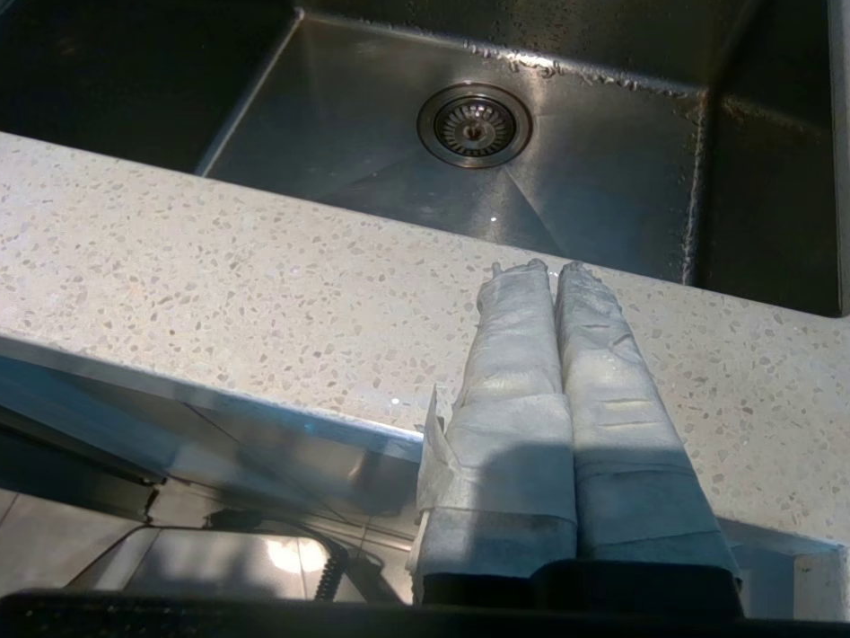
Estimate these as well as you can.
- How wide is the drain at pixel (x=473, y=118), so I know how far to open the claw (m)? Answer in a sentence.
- In reality, the drain at pixel (x=473, y=118) is 0.116 metres wide.
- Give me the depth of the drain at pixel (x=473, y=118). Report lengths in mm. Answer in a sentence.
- The distance from the camera to the drain at pixel (x=473, y=118) is 603 millimetres.
